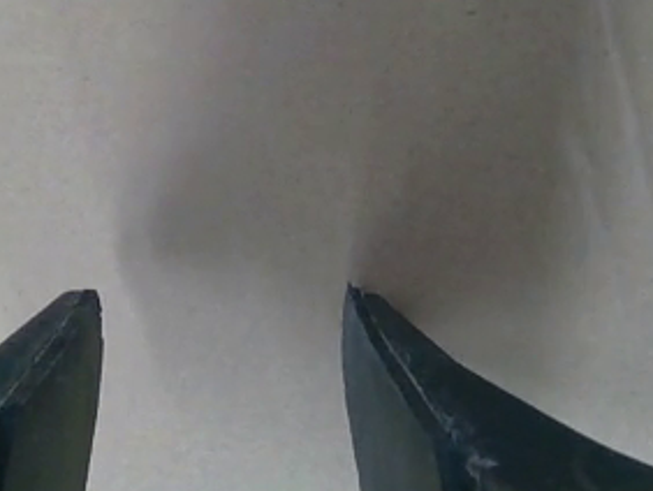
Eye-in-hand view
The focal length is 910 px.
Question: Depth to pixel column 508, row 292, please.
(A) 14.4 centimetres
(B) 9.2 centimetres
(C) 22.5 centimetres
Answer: A

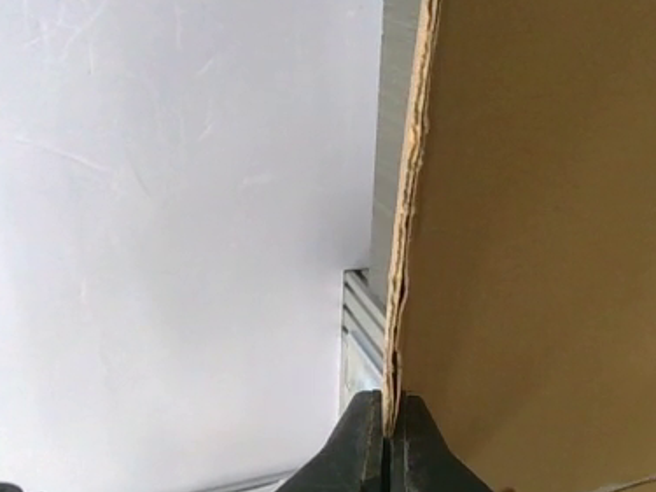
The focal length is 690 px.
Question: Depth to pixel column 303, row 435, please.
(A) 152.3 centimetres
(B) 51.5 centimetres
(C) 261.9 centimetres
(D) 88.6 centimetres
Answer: D

